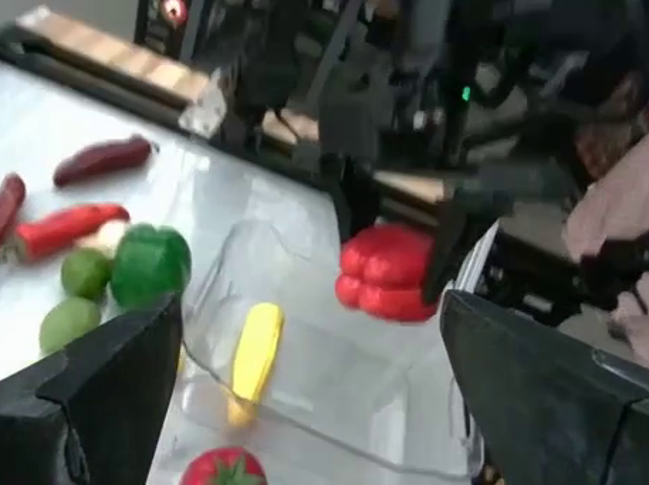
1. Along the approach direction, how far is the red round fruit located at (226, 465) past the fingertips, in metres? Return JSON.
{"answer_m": 0.158}
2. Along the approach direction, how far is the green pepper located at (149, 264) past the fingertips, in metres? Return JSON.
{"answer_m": 0.281}
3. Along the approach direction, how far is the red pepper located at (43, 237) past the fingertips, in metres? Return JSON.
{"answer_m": 0.323}
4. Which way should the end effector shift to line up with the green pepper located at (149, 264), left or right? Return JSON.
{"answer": "left"}
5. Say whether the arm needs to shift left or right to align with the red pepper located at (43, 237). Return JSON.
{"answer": "left"}
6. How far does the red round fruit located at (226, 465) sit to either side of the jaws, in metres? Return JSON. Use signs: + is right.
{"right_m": -0.042}
